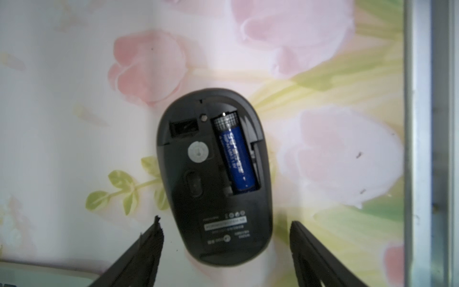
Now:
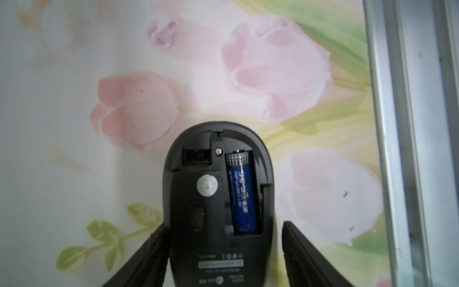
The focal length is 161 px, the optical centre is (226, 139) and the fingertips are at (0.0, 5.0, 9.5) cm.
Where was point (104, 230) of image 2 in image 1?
[122, 179]
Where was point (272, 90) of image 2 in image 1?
[283, 42]
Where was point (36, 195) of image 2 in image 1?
[68, 147]
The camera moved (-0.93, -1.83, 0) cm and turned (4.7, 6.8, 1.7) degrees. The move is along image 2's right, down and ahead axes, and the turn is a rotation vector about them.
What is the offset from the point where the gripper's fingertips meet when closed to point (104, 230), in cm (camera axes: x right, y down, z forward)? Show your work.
Match in image 1: (122, 179)
Lens distortion: small
With the camera's turn undone = (122, 179) rotated by (-4.7, -6.8, -1.7) degrees = (91, 202)
Shift in y = 202 - 230 = -28 px
Pixels from centre = 202 - 139 = 63 px
Depth = (focal length * move down - pixels from centre * move ahead) / shift = (161 * (-1.83) - 63 * 0) / (-28) = (-294.63 - 0) / (-28) = -294.63 / (-28) = 10.5 cm
Right of the camera ≈ -7.9 cm
Down from the camera ≈ 5.6 cm
Offset = (right, down, depth) - fingertips = (-7.9, 5.6, 10.5) - (0.0, 5.0, 9.5) = (-7.9, 0.6, 1.0) cm
If I closed now, would that point be between the fingertips? no
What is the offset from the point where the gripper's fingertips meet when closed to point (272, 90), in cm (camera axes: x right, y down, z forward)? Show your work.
Match in image 1: (283, 42)
Lens distortion: small
With the camera's turn undone = (283, 42) rotated by (-4.7, -6.8, -1.7) degrees = (258, 61)
Shift in y = 61 - 90 = -29 px
Pixels from centre = 61 - 139 = -78 px
Depth = (focal length * move down - pixels from centre * move ahead) / shift = (161 * (-1.83) - (-78) * 0) / (-29) = (-294.63 - 0) / (-29) = -294.63 / (-29) = 10.2 cm
Right of the camera ≈ 2.9 cm
Down from the camera ≈ -2.9 cm
Offset = (right, down, depth) - fingertips = (2.9, -2.9, 10.2) - (0.0, 5.0, 9.5) = (2.9, -7.9, 0.7) cm
If I closed now, would that point be between the fingertips? no
